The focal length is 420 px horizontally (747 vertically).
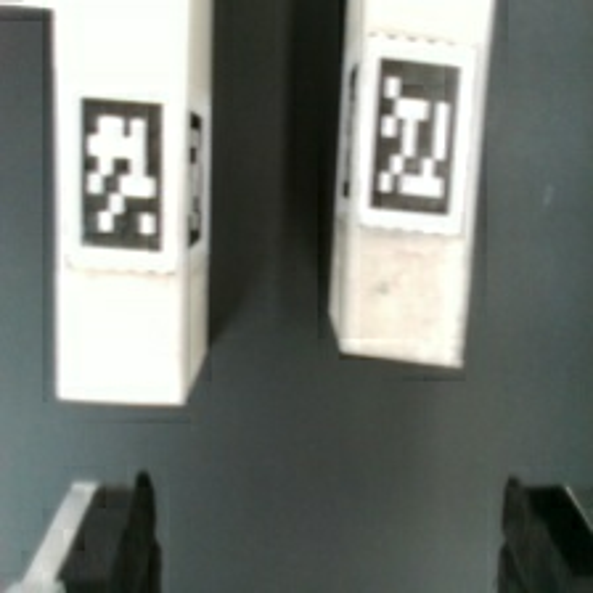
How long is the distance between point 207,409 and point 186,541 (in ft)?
0.087

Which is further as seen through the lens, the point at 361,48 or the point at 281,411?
the point at 281,411

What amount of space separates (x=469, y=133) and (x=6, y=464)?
14.8cm

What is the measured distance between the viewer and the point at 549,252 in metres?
0.134

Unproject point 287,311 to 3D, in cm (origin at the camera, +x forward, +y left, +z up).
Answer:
(13.3, 0.4, -0.3)

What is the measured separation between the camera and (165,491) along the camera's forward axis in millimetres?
136

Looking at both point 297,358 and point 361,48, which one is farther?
point 297,358

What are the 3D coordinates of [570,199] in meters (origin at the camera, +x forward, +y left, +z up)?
(0.133, -0.085, 0.016)

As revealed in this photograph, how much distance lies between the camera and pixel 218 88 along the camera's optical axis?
0.126 metres

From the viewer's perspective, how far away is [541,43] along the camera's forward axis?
5.05 inches

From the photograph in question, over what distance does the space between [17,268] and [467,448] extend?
146 millimetres

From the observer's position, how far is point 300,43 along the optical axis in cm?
12.5

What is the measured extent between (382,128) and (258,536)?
85 millimetres

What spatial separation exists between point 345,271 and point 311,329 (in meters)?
0.029

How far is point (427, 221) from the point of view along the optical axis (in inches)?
4.00

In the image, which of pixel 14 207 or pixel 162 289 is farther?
pixel 14 207

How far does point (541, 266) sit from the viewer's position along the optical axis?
0.135 meters

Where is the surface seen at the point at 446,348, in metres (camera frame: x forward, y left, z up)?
(0.104, -0.036, -0.008)

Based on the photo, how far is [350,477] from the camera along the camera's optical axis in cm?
13.9

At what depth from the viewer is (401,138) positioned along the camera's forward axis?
10.0cm

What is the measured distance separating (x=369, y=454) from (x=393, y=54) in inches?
2.89
